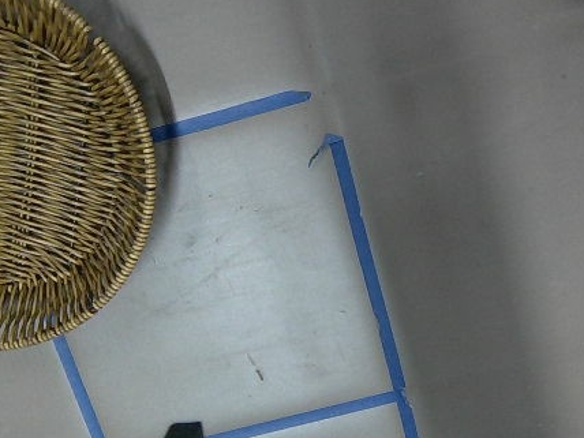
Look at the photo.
(1) Say how much deeper the spot at (452, 345) sits than the spot at (141, 104). Report lengths in inches. Digits only.
Solution: 2.6
(2) I'd like the distance from the camera to the spot at (289, 82). Report lengths in inches. Digits only.
Solution: 16.9
(3) How far is the spot at (426, 79) from me, looking through this camera (inches)? Digits only.
Solution: 16.7
(4) Work out how far the spot at (120, 165) is from the camera's viewpoint. Report lengths in inches. Digits only.
Solution: 17.4
(5) Estimate the distance from the camera to the spot at (381, 79). Report lengths in inches. Digits only.
Solution: 16.7
(6) What's the range from the camera to the spot at (62, 340) (inches)? Digits only.
Solution: 18.9
